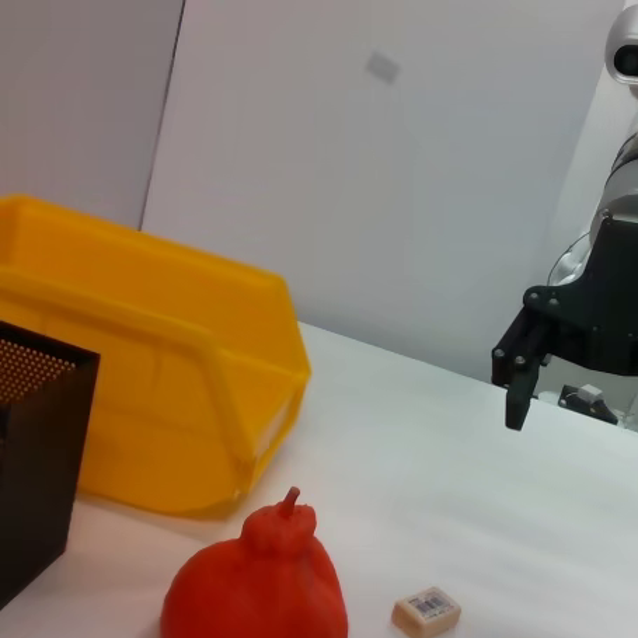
Teleop here, how wide is the eraser so I can set the jaws, in cm? approximately 3.4 cm
camera to the orange distance pls
I need it in cm. approximately 35.7 cm
At what distance from the camera does the eraser appear, in cm? approximately 45.0 cm
